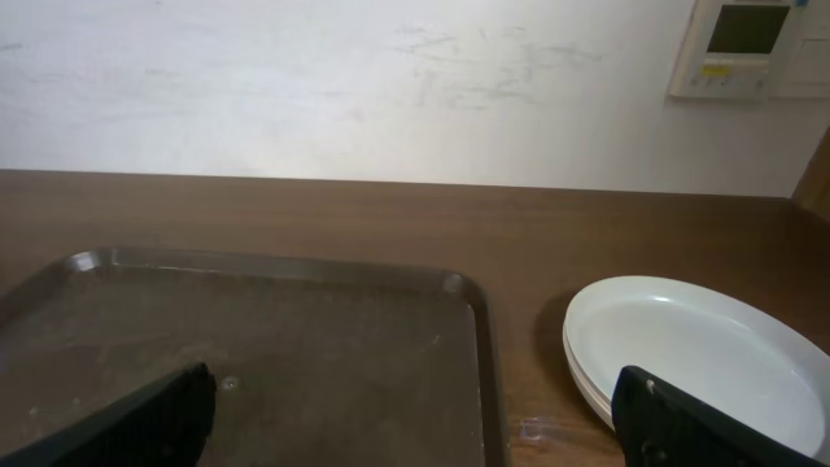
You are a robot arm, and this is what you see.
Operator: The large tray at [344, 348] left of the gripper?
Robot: Yep
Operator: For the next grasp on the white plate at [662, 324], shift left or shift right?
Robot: Right
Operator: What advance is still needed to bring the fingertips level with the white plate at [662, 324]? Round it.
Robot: Approximately 22 cm
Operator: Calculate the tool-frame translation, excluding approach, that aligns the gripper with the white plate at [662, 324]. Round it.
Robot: Right 21 cm; down 15 cm
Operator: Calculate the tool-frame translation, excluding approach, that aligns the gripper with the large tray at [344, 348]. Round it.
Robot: Left 5 cm; down 15 cm
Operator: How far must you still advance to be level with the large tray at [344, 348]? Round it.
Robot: Approximately 19 cm
